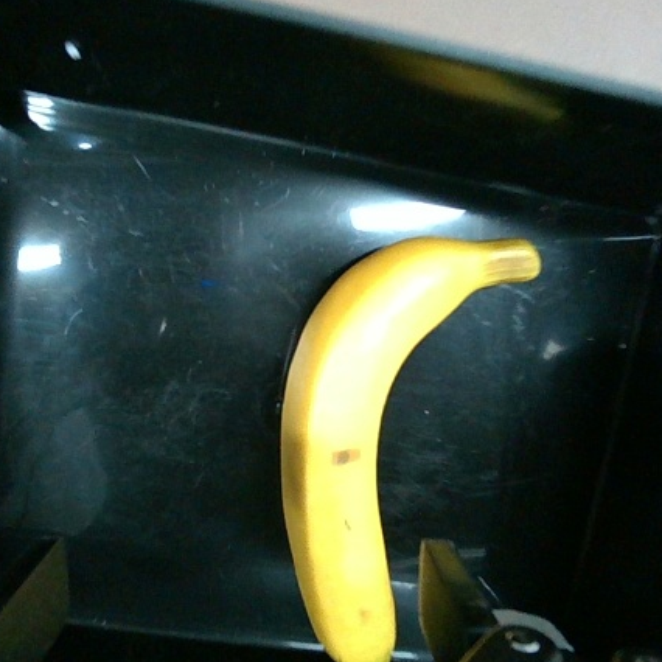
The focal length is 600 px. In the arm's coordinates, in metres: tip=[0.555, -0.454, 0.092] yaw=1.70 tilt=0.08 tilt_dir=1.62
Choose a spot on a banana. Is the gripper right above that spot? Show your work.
Banana: pixel (403, 291)
Spot straight below the gripper: (239, 468)
Gap right in the image ≈ 0.062 m
Gap up in the image ≈ 0.075 m
Image right, in the arm's axes = (cos(yaw), sin(yaw)) = (cos(1.70), sin(1.70)) = (-0.129, 0.992)
Image up, in the arm's axes = (-sin(yaw), cos(yaw)) = (-0.992, -0.129)
Move = gap right × image right + gap up × image up = 0.062 × (-0.129, 0.992) + 0.075 × (-0.992, -0.129) = (-0.082, 0.052) m
Target = tip + move = (0.555, -0.454) + (-0.082, 0.052) = (0.473, -0.402) m
Distance to move = √((-0.082)² + 0.052²) = 0.097 m
Lined up (within 0.02 m)? 0.097 ≥ 0.02, so no
